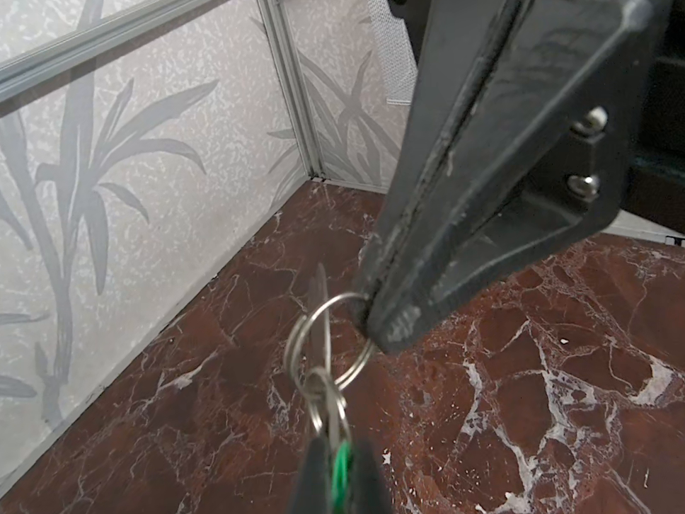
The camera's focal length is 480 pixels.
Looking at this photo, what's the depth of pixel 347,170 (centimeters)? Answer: 99
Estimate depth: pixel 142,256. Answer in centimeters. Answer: 74
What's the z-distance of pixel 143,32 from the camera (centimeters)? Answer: 62
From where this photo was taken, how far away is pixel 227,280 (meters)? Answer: 0.79
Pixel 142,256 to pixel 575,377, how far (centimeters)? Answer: 61
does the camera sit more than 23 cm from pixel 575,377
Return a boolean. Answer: True
